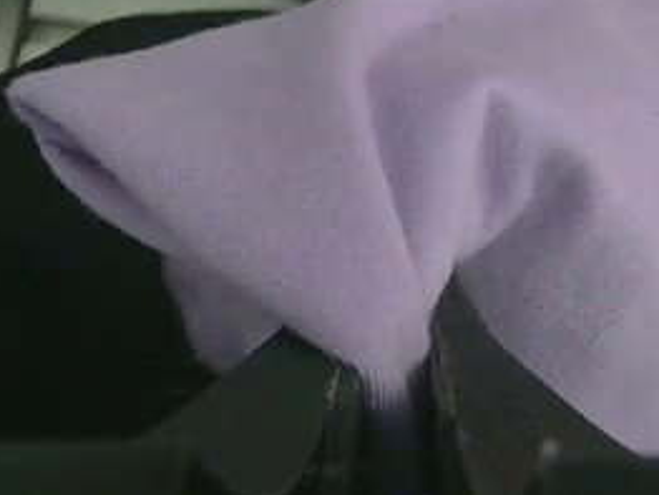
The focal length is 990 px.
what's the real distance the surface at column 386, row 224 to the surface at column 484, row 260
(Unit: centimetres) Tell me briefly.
Approximately 5.1 cm.
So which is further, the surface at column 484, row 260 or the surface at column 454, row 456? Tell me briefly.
The farther one is the surface at column 484, row 260.
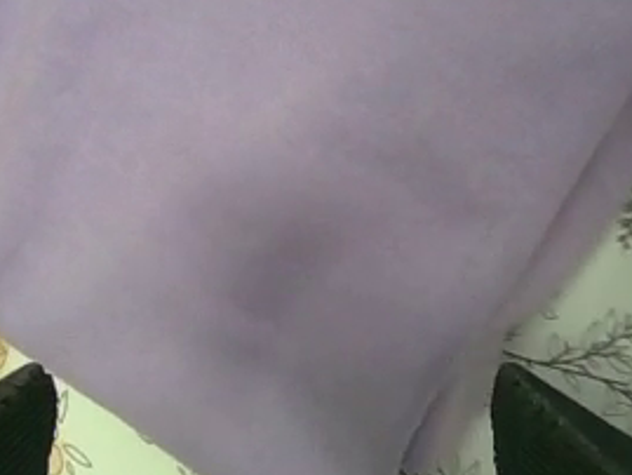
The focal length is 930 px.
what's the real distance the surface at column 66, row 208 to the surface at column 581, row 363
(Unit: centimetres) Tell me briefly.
Approximately 11.9 cm.
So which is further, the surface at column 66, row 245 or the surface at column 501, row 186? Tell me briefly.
The farther one is the surface at column 66, row 245.
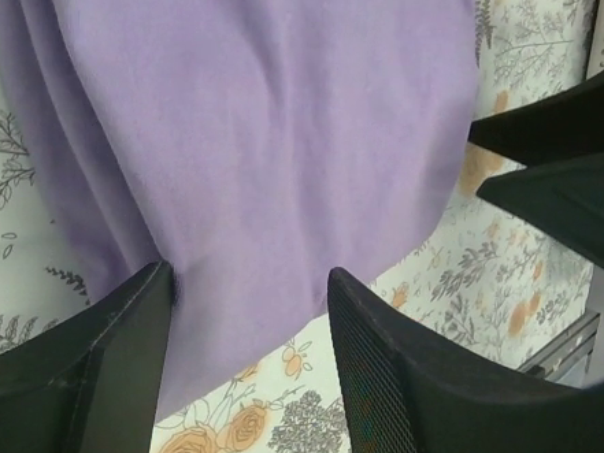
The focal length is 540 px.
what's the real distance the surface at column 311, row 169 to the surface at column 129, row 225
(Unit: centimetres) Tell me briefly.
Approximately 8.9 cm.
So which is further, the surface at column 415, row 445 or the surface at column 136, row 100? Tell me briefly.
The farther one is the surface at column 136, row 100.
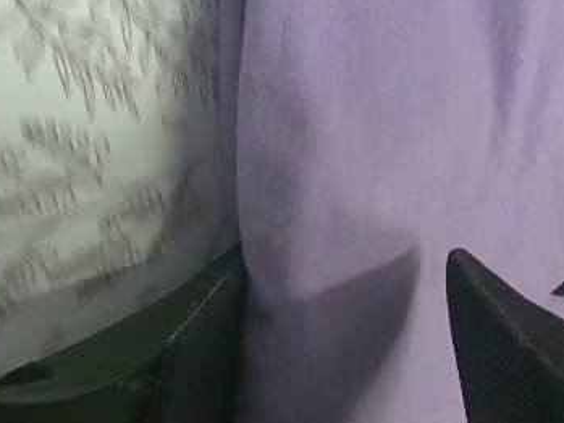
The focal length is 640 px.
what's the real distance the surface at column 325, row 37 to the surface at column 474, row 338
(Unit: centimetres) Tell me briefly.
Approximately 7.0 cm.
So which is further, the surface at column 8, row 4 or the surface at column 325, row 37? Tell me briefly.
The farther one is the surface at column 325, row 37.
